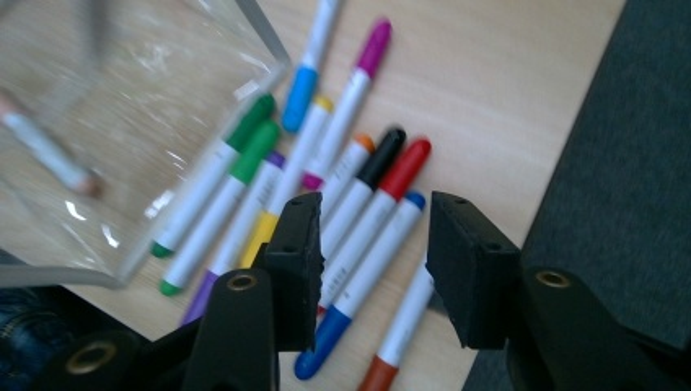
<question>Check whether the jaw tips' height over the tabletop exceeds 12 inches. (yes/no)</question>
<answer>no</answer>
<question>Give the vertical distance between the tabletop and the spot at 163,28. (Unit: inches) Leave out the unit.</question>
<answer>0.0</answer>
